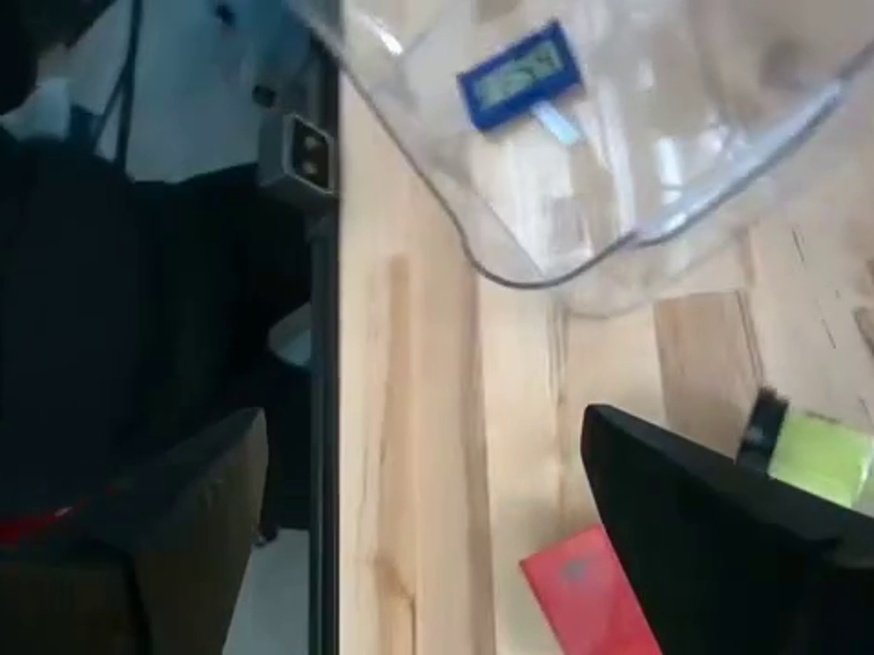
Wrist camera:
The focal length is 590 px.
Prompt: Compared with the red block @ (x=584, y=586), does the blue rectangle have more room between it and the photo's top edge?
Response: no

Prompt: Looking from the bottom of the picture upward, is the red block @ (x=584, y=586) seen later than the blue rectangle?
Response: no

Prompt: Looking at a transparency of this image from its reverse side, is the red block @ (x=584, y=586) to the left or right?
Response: left

